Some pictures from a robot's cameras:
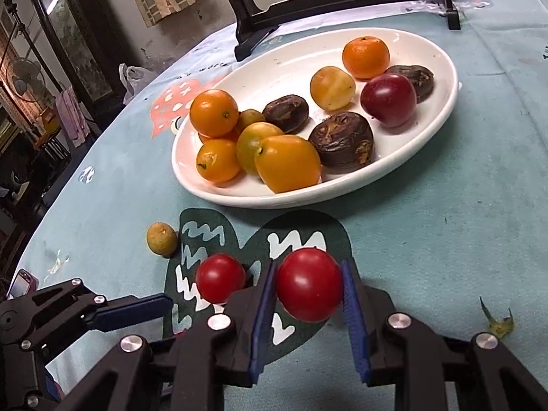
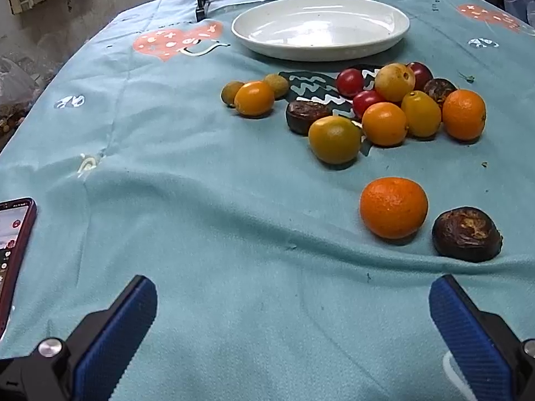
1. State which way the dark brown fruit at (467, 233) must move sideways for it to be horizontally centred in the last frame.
left
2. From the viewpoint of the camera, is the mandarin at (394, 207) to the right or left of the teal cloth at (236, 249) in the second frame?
right
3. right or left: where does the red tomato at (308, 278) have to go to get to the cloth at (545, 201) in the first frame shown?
right
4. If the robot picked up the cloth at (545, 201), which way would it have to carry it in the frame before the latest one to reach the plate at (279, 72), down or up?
up
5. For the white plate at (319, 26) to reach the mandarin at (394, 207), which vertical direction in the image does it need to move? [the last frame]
down
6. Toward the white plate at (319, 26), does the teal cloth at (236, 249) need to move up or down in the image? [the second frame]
up
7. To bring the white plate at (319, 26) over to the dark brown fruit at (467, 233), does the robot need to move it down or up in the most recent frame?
down
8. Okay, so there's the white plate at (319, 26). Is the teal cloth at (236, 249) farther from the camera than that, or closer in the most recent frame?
closer
